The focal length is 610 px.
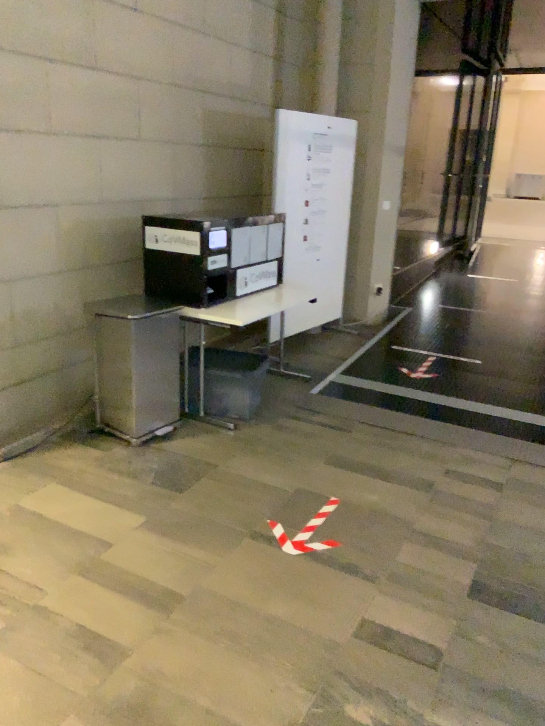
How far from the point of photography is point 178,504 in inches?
112

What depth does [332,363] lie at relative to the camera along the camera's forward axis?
4723 mm

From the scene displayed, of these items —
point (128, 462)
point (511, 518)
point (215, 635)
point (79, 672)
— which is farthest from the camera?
point (128, 462)

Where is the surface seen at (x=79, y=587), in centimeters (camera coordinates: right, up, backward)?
(-72, -87, -228)

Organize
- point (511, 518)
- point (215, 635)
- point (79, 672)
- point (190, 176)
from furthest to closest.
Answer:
point (190, 176)
point (511, 518)
point (215, 635)
point (79, 672)

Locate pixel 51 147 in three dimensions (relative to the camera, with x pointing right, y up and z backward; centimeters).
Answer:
(-125, 118, -345)

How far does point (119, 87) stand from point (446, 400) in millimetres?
2978

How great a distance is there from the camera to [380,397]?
420cm

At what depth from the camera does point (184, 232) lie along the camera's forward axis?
3662 millimetres

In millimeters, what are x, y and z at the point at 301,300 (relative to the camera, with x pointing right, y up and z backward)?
(240, 442, -4938)

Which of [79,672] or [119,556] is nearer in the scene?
[79,672]

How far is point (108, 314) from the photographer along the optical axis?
3361 mm

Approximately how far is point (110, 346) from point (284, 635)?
1902 mm

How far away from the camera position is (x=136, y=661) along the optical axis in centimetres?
197

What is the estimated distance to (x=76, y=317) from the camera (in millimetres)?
3871

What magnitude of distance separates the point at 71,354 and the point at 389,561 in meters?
2.37

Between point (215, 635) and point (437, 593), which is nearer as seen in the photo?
point (215, 635)

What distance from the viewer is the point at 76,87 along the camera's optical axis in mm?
3549

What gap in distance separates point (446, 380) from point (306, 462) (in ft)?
5.69

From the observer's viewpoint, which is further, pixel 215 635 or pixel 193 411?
pixel 193 411

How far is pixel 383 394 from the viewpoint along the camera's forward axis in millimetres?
4242

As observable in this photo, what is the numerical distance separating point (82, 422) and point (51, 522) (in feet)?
3.94

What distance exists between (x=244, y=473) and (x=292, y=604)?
1.01 metres
